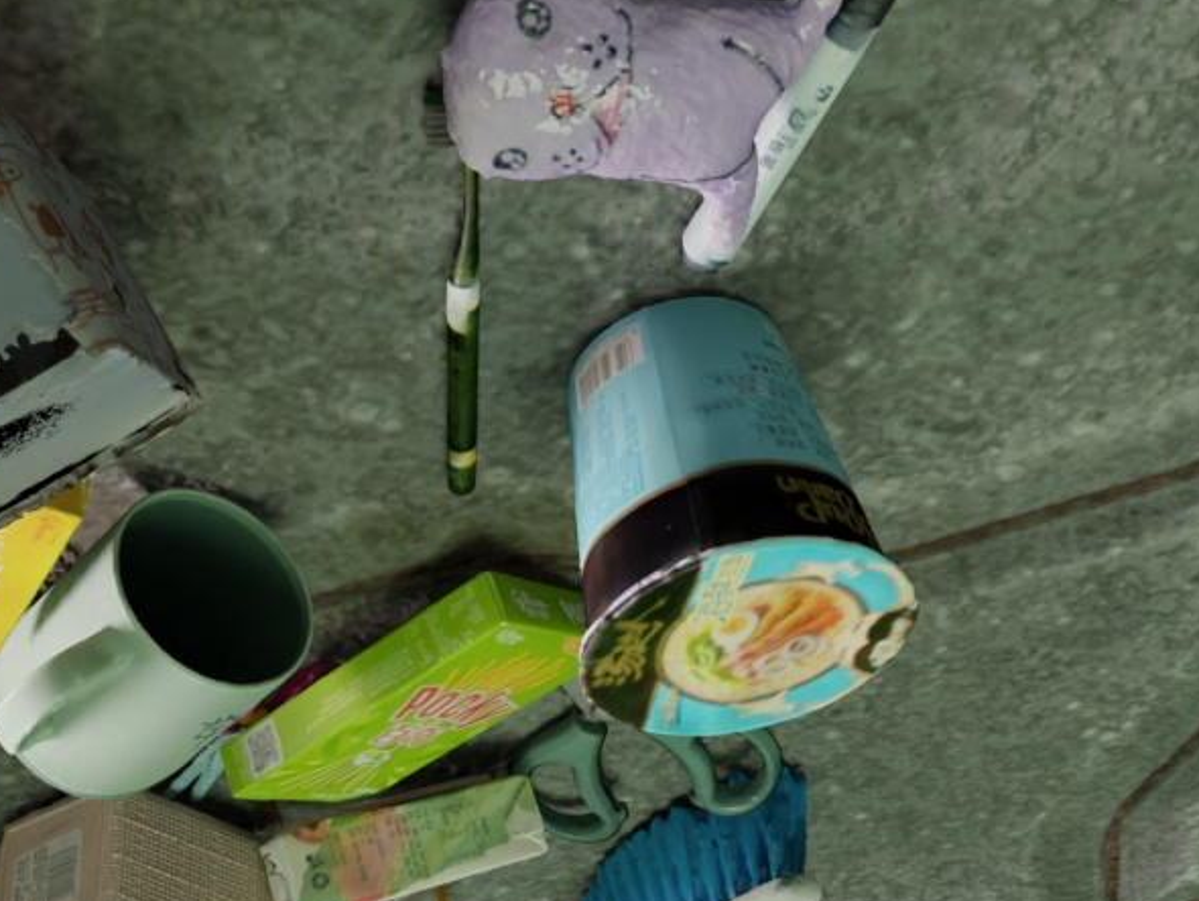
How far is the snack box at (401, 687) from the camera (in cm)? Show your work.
Opposite edges: (242, 800), (575, 592)
True span across the view ≈ 16.4 cm
Span in pixels = √((575 − 242)² + (800 − 592)²) = 393 px
Focal length ≈ 1860 px
Distance = focal length × true span ÷ span in pixels = 1860 × 16.4 ÷ 393 = 77.6 cm
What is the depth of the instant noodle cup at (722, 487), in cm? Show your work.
Opposite edges: (713, 294), (713, 736)
True span across the view ≈ 14.9 cm
Span in pixels = 736 − 294 = 442 px
Distance = focal length × true span ÷ span in pixels = 1860 × 14.9 ÷ 442 = 62.7 cm
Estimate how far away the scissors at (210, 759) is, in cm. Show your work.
Opposite edges: (177, 800), (329, 663)
True span across the view ≈ 9.0 cm
Span in pixels = √((329 − 177)² + (800 − 663)²) = 205 px
Distance = focal length × true span ÷ span in pixels = 1860 × 9.0 ÷ 205 = 81.7 cm
